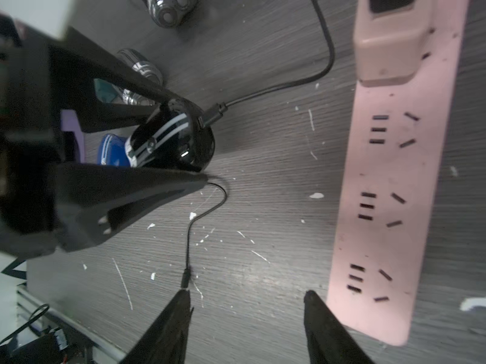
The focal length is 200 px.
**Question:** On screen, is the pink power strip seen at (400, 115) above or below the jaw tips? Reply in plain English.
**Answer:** In the picture, the pink power strip seen at (400, 115) is above the jaw tips.

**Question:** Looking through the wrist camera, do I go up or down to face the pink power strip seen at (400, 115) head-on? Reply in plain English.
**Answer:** Shift up, then it points at the pink power strip seen at (400, 115).

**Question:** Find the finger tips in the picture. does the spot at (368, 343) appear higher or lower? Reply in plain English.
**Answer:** The spot at (368, 343) is lower in the picture.

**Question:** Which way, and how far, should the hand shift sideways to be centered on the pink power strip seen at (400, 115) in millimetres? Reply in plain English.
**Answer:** About 83 mm right.

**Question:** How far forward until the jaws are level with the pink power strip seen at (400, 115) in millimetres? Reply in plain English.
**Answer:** 57 mm.

